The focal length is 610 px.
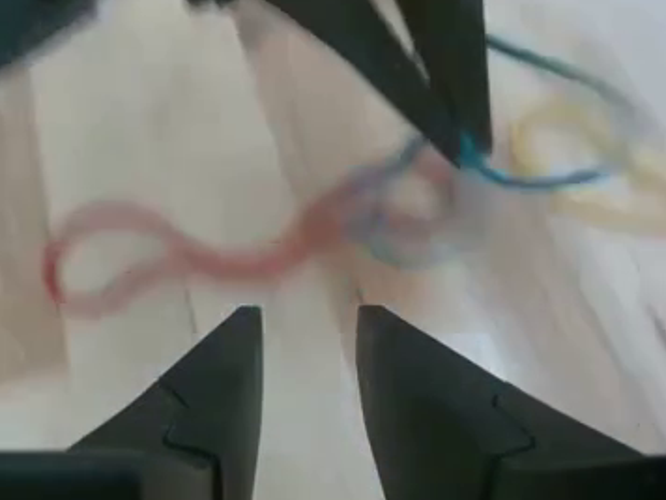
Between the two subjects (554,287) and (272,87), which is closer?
(554,287)

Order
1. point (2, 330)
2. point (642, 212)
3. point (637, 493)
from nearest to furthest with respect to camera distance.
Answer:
point (637, 493) → point (2, 330) → point (642, 212)

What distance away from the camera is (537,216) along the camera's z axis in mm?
218

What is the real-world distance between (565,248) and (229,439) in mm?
175

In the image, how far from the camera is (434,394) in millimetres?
75

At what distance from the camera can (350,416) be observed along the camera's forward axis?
191 millimetres

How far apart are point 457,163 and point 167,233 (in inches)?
4.29

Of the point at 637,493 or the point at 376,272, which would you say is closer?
the point at 637,493

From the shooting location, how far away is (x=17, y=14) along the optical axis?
111 millimetres

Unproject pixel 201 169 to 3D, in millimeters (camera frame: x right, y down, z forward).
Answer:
(-50, -30, 223)

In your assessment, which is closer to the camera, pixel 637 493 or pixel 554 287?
pixel 637 493

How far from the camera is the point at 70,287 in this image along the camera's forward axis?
0.672 ft

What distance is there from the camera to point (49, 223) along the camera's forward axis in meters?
0.214

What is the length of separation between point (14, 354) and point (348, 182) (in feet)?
0.430

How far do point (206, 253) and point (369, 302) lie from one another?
0.058 metres

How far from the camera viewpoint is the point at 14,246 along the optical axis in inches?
8.29

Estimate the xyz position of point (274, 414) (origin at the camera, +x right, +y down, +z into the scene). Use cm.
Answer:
(-1.9, 5.1, 19.1)

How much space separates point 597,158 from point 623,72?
0.041 meters

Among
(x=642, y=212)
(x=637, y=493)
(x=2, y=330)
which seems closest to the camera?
(x=637, y=493)

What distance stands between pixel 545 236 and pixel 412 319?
54 millimetres

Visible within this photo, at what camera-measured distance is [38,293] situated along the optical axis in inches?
8.02

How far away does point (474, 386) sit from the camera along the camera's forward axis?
0.255ft

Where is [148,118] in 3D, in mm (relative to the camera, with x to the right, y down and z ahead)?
(-73, -52, 232)
